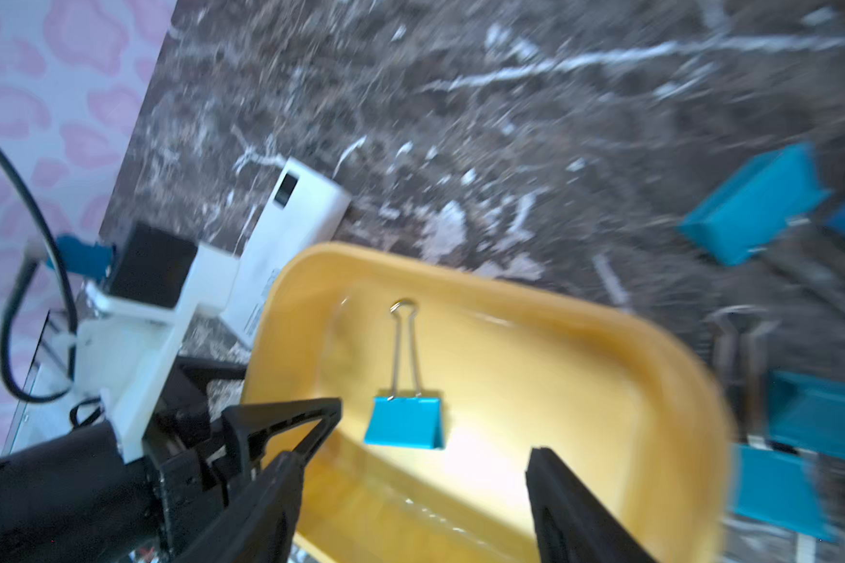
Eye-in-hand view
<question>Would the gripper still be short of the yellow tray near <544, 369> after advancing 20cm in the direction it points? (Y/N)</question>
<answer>N</answer>
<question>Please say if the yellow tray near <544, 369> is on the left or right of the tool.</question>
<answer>right</answer>
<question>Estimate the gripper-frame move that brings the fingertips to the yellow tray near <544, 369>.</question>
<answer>8.4cm right / 4.9cm down / 10.0cm forward</answer>
